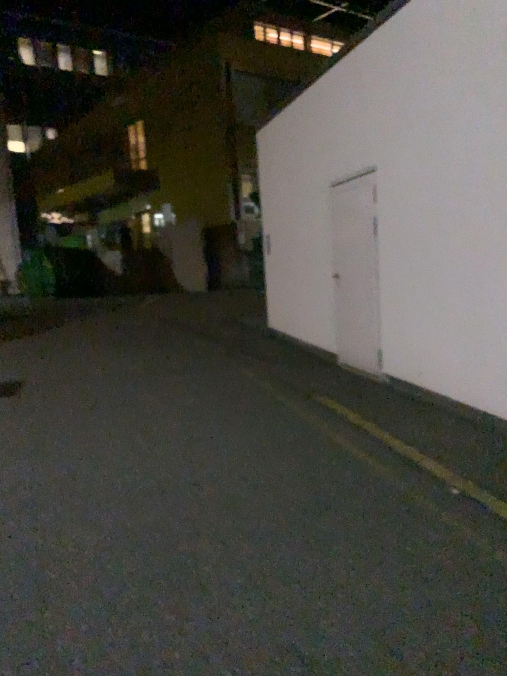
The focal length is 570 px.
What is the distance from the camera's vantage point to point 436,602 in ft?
7.51

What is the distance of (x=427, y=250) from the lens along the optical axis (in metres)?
4.66

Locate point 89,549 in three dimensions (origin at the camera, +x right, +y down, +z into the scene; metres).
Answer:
(-0.79, 1.06, 2.76)

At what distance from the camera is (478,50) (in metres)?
3.88

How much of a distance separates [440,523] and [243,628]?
129cm

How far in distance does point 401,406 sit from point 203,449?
5.96 feet

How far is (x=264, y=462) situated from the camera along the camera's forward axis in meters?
3.85

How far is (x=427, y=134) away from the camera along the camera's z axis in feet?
14.9

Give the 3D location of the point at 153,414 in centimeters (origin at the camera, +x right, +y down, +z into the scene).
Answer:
(-87, 74, 498)

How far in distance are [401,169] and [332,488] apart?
2.95 m

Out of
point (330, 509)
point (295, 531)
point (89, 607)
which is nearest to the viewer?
point (89, 607)

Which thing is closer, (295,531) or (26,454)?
(295,531)

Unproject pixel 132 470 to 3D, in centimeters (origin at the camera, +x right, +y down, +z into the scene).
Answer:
(-79, 92, 373)

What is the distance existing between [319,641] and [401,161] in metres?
4.04

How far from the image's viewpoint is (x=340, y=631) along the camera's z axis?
2125 millimetres

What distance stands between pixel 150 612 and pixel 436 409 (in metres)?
3.13

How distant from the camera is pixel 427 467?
3.63 m

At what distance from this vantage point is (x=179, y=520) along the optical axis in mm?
3031

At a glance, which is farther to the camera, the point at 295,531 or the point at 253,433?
the point at 253,433

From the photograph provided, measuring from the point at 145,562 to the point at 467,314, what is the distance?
291 cm

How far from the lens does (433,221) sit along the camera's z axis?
4551 mm

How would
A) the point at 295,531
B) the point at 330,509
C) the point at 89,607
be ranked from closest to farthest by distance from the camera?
1. the point at 89,607
2. the point at 295,531
3. the point at 330,509

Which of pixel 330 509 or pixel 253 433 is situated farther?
pixel 253 433
